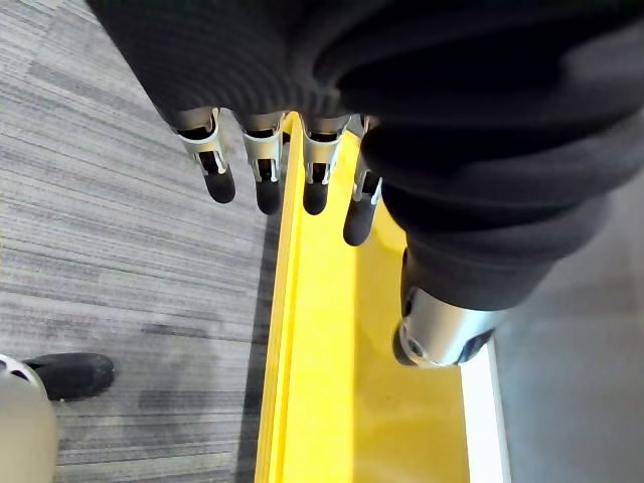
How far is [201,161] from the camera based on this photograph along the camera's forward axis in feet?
0.46

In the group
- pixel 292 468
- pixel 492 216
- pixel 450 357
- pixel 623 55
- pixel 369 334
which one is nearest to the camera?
pixel 623 55

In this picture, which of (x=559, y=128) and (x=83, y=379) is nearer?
(x=559, y=128)

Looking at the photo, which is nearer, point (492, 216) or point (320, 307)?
point (492, 216)

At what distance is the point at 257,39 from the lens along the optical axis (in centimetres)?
6.0

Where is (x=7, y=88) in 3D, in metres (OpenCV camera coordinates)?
(-0.557, -0.282, 0.512)

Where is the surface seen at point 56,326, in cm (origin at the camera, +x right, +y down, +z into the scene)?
(-43.1, 11.9, 47.9)

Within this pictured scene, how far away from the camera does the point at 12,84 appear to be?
517 millimetres

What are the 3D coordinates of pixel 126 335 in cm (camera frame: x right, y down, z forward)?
(-35.1, 14.6, 52.4)

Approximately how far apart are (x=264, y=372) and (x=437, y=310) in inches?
23.02

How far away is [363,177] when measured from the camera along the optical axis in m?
0.14

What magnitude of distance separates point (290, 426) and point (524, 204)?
0.43 meters

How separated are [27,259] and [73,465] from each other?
1.066ft

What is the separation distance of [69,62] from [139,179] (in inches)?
10.05

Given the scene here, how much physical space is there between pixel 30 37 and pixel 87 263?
0.44m

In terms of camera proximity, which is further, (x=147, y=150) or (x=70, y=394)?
(x=147, y=150)

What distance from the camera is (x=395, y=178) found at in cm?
8.1

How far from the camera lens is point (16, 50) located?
53.1 centimetres

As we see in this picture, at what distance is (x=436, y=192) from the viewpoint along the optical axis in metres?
0.07

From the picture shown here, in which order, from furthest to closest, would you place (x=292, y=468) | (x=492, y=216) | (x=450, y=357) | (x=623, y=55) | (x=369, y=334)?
(x=369, y=334), (x=292, y=468), (x=450, y=357), (x=492, y=216), (x=623, y=55)

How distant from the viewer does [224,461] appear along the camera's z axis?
1.832ft

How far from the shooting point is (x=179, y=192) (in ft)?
2.06
